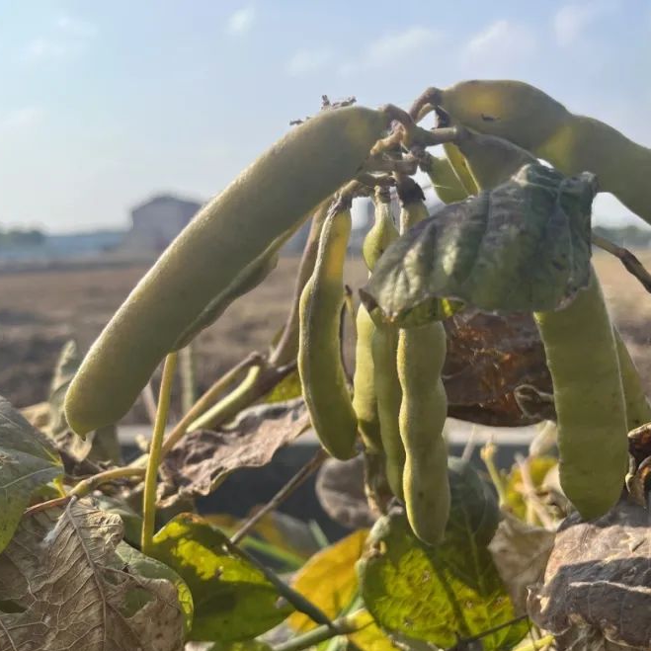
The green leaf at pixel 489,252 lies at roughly 12.8 inches from the camera.
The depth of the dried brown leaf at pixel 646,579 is 15.4 inches.
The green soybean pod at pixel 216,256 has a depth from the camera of 13.8 inches.
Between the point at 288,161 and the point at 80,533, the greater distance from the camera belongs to the point at 80,533.
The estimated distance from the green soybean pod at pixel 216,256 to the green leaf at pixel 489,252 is 2.7 inches.
